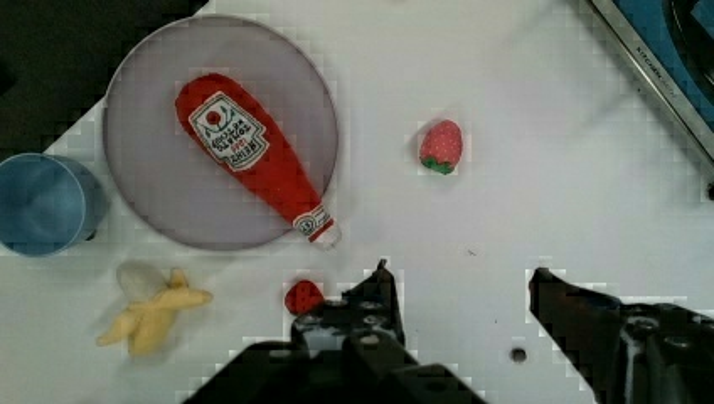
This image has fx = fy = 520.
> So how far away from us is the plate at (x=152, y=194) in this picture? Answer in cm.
53.3cm
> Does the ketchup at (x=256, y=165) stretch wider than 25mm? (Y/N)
Y
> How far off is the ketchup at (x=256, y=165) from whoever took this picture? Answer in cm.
49.0cm
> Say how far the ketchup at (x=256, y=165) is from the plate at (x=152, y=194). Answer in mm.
126mm
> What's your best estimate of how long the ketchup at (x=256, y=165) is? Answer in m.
0.191m
